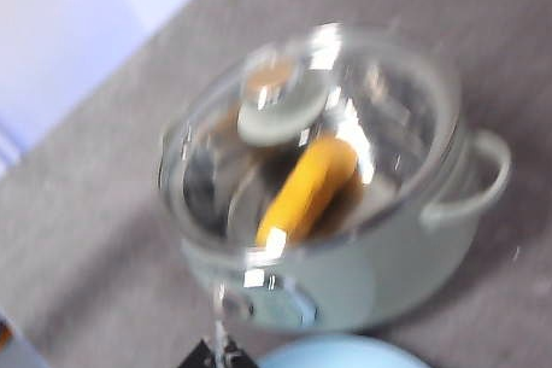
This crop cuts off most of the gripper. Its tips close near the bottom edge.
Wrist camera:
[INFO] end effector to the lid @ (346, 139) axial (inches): 15.4
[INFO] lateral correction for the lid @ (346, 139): right
